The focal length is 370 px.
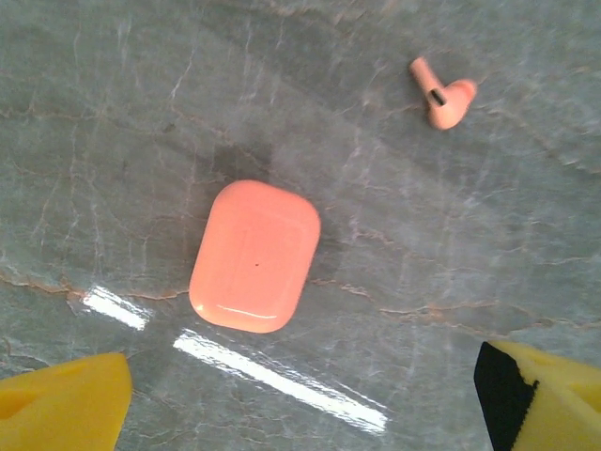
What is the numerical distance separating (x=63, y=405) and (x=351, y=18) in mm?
163

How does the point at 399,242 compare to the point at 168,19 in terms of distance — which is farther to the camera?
the point at 399,242

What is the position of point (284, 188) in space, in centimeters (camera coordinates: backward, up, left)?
(-16.1, 1.6, 0.5)

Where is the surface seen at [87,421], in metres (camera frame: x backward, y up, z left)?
(-0.076, -0.040, 0.043)

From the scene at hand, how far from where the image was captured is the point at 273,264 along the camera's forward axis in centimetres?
14.6

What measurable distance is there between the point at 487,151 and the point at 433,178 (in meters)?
0.030

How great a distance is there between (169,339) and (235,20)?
13.8cm

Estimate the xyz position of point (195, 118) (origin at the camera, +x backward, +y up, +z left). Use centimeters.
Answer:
(-15.1, 4.4, 4.1)

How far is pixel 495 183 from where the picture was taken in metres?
0.177

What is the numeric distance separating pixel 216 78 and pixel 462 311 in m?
0.159

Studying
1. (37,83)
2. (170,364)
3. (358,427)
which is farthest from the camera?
(358,427)

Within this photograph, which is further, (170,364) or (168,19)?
(170,364)

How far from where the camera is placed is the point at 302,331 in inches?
6.77

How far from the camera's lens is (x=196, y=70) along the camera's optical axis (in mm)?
148

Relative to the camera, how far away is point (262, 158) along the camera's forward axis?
0.158 metres

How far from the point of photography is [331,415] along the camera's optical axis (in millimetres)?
181

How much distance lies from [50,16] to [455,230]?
19.2 centimetres

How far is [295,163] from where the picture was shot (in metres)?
0.160

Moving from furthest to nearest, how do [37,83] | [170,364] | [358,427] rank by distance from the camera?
[358,427], [170,364], [37,83]

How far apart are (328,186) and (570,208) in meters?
0.127

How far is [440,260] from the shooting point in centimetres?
17.8

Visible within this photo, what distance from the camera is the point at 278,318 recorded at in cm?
15.1
